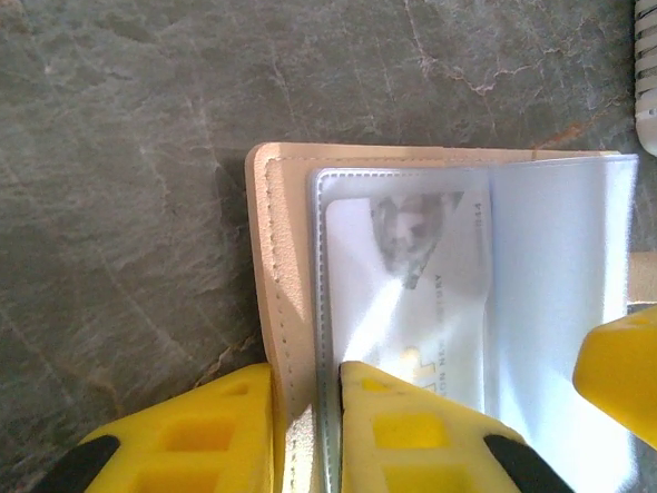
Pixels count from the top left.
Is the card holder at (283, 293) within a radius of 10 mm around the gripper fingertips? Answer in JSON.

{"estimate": false}

